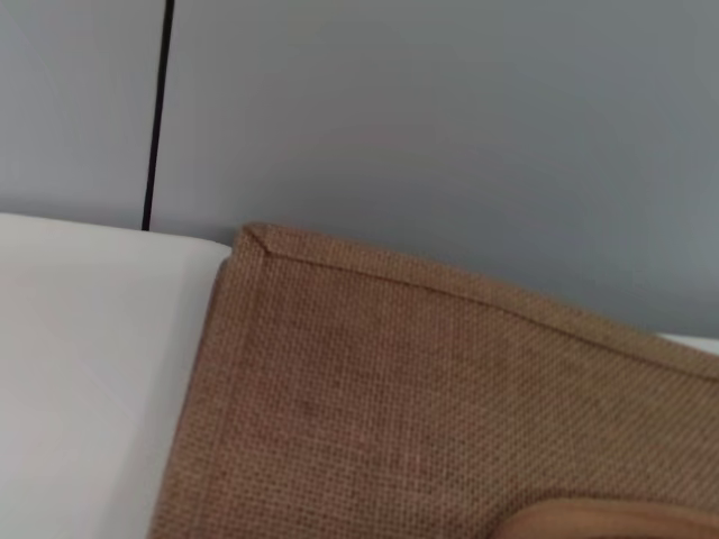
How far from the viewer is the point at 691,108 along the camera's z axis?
0.850ft

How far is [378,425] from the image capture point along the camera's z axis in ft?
0.80

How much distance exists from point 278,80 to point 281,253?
2.68 inches

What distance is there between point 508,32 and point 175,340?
16.1 centimetres

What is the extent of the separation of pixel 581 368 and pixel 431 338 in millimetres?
68

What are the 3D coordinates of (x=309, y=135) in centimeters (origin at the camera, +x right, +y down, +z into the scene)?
(-1.6, -5.3, 26.2)

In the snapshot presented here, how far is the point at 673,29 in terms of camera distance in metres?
0.23

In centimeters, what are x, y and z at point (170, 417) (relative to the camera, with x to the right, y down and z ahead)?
(-6.3, 5.0, 23.7)

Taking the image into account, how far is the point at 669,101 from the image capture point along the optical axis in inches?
10.10

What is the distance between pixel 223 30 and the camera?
0.23 metres

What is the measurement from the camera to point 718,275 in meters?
0.34

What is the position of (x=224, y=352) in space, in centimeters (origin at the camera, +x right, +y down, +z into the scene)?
(-4.5, 2.8, 24.3)

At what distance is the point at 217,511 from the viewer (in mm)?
209

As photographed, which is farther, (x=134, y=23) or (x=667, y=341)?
(x=667, y=341)

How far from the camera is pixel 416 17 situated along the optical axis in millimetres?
226

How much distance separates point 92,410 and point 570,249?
0.706 feet

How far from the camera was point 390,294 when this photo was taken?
279mm

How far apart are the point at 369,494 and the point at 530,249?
14.7 centimetres

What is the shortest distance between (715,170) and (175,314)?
0.740ft
